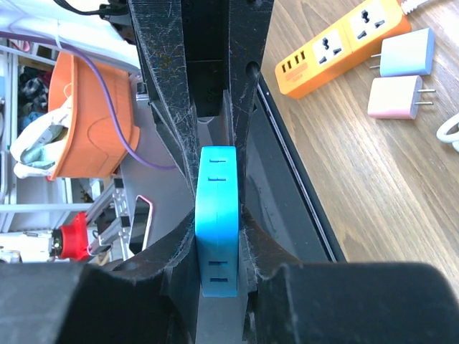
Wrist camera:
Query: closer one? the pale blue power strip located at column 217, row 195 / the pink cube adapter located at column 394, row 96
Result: The pale blue power strip.
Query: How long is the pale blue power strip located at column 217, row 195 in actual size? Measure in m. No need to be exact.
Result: 0.07 m.
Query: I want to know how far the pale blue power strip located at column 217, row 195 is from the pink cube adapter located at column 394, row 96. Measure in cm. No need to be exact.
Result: 26 cm.
